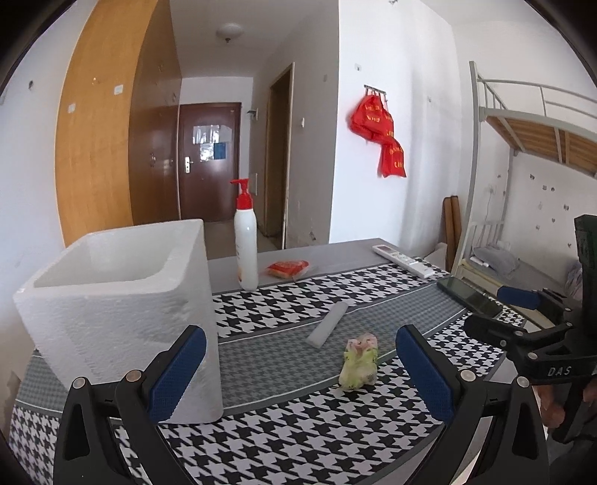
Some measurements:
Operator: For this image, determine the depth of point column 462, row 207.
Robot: Roughly 200.1 cm.
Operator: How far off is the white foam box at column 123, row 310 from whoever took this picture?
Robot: It's 10.7 cm away.
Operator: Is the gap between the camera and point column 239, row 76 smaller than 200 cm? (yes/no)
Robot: No
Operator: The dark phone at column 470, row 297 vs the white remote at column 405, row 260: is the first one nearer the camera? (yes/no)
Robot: Yes
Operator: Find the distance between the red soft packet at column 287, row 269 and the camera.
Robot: Somewhere near 45.8 cm.
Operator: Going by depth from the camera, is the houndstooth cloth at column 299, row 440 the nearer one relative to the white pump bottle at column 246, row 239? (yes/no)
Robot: Yes
